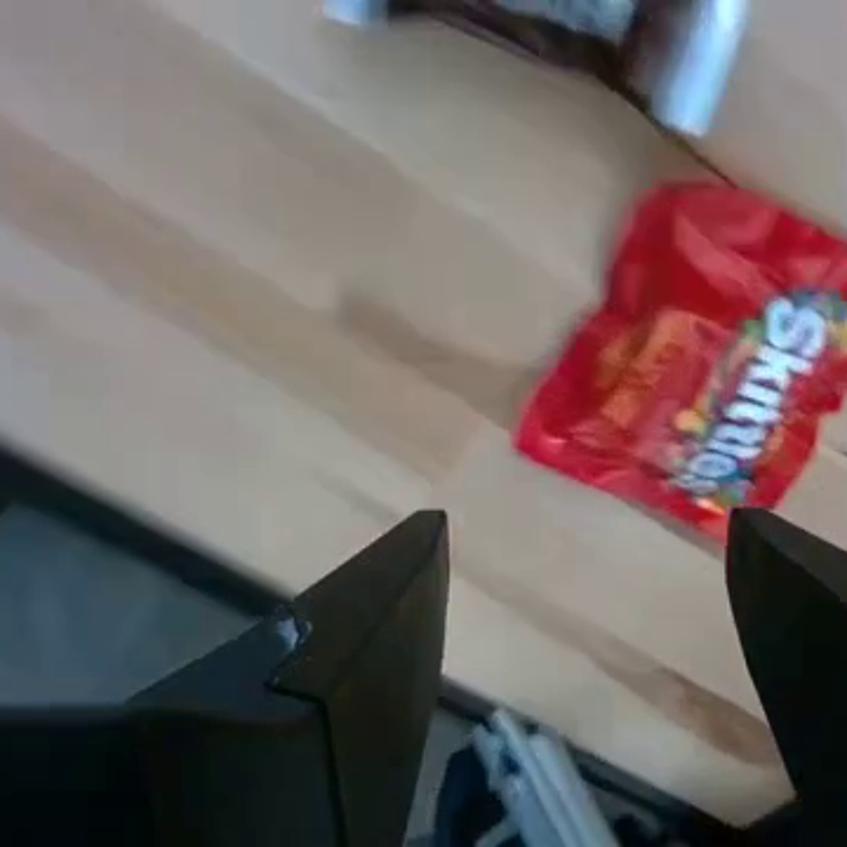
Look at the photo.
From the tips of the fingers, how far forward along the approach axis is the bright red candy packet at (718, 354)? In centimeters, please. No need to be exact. roughly 8 cm
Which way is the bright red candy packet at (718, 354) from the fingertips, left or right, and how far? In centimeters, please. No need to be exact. right 3 cm
